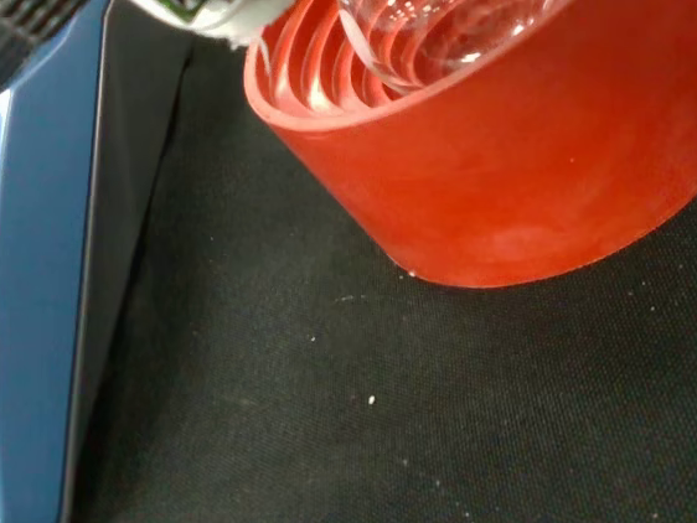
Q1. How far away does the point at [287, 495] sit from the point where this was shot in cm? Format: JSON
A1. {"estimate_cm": 14.9}

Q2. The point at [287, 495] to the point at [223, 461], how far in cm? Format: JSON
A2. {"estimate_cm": 2.2}

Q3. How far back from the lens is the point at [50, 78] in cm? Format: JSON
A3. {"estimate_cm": 22.3}

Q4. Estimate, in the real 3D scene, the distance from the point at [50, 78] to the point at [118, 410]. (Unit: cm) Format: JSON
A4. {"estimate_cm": 10.0}

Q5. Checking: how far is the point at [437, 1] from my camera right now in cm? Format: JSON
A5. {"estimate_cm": 14.7}

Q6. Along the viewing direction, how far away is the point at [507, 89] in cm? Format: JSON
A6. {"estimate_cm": 11.5}

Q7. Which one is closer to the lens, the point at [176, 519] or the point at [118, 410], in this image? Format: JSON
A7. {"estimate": "point at [176, 519]"}

